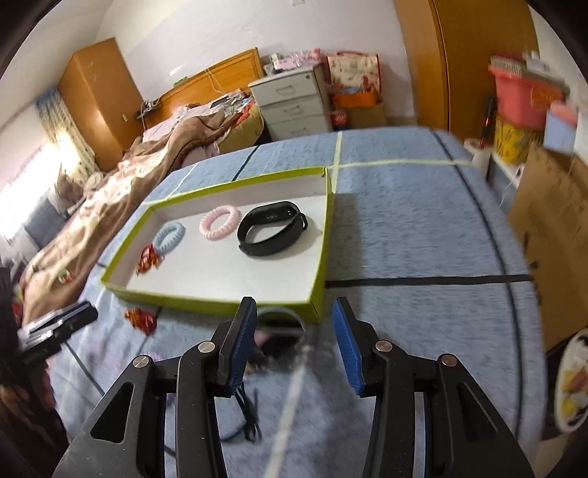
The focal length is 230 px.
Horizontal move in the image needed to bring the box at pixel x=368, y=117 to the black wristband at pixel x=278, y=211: left.
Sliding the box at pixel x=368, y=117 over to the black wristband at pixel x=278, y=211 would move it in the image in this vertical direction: down.
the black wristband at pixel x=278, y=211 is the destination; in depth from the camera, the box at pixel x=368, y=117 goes closer
